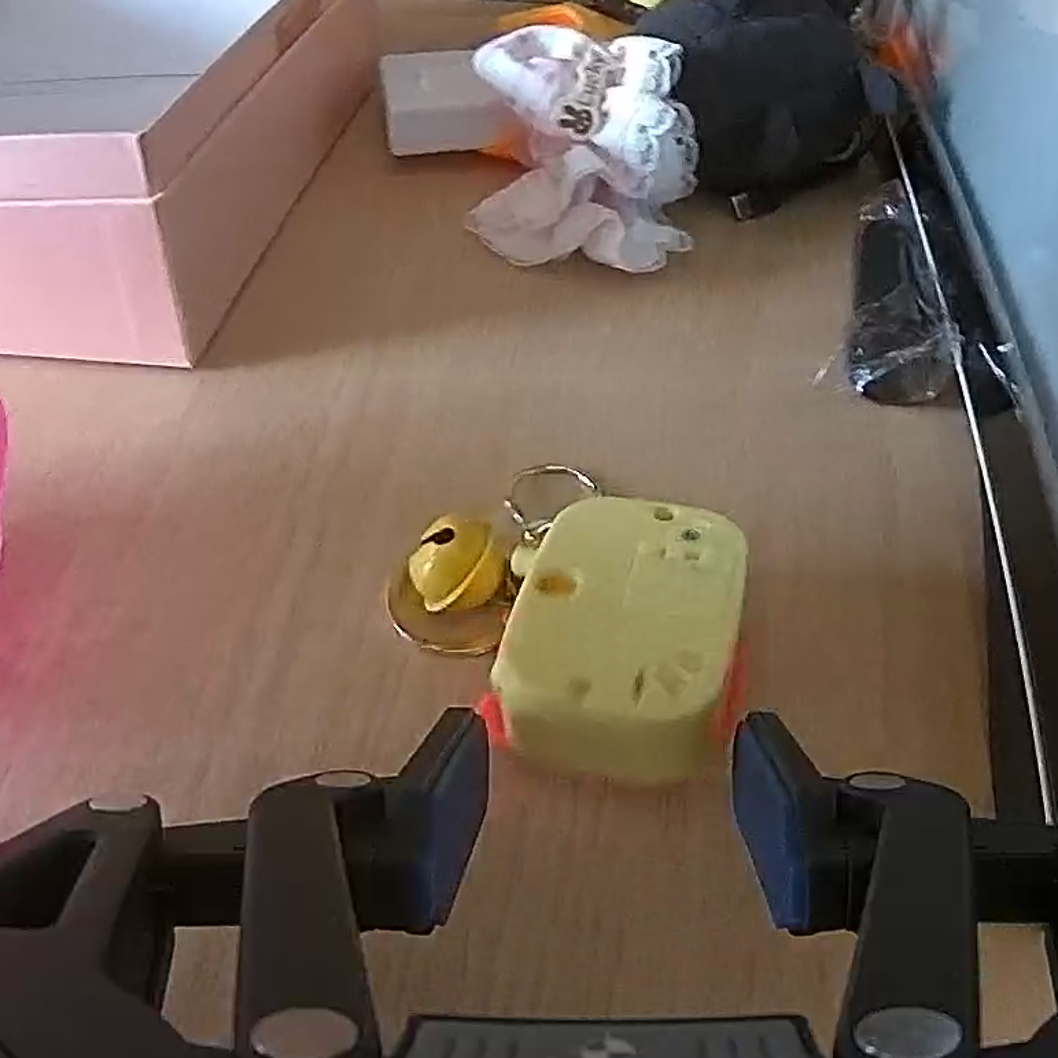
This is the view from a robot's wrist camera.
### Suppose the yellow block at <618, 647> and the black plush at <778, 77> swapped positions. From the camera's view, which side of the black plush at <778, 77> would the yellow block at <618, 647> sit on, right or left?
Right

### Scanning the image column by column from right to left, which do you reach first, the yellow block at <618, 647> or the black plush at <778, 77>?
The black plush

